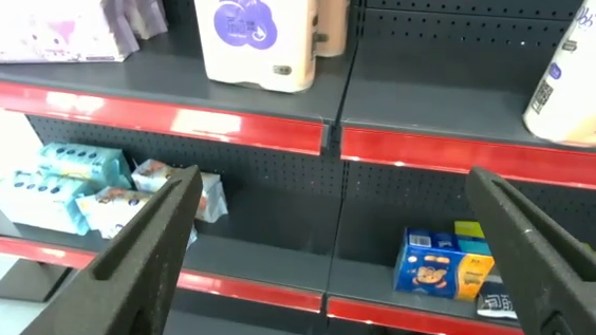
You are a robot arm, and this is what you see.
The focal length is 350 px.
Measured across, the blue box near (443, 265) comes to sixteen centimetres.
